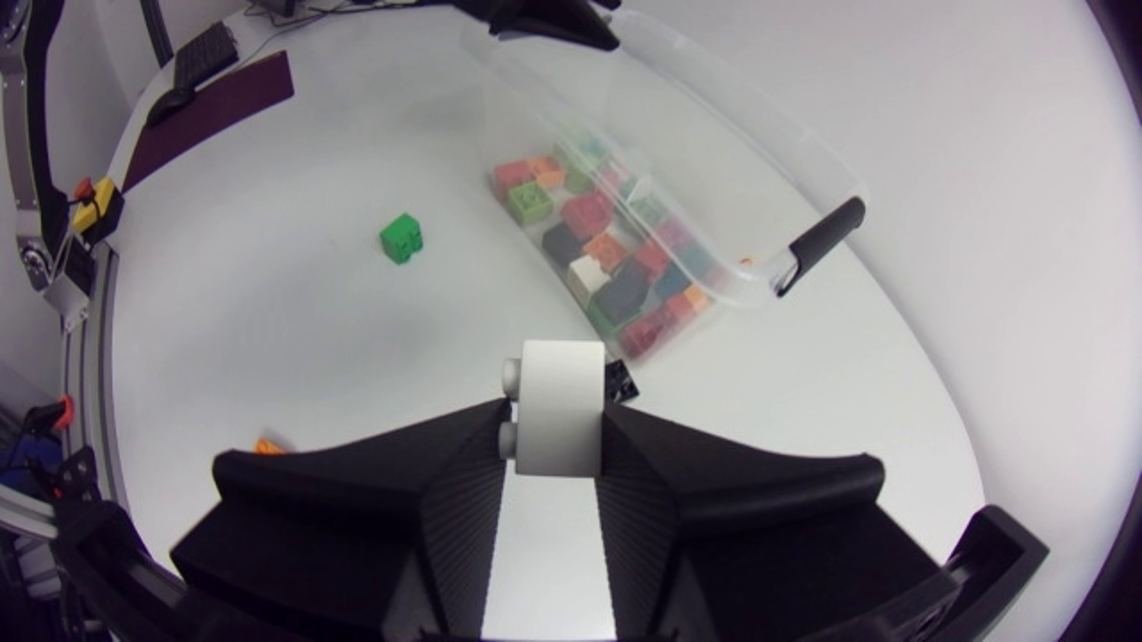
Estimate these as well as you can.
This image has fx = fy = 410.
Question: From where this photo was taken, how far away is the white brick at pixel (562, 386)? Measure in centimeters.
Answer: 9.2 centimeters.

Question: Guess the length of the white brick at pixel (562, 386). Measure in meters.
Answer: 0.032 meters.

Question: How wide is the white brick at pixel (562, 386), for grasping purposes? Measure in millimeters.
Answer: 21 millimeters.

